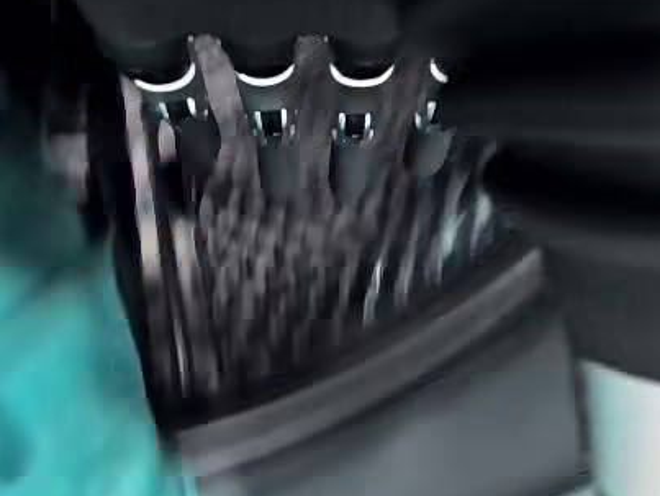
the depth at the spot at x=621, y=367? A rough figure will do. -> The spot at x=621, y=367 is at a depth of 8 centimetres.
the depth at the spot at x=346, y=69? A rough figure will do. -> The spot at x=346, y=69 is at a depth of 11 centimetres.
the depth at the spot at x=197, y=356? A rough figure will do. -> The spot at x=197, y=356 is at a depth of 15 centimetres.
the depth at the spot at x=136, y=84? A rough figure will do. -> The spot at x=136, y=84 is at a depth of 10 centimetres.
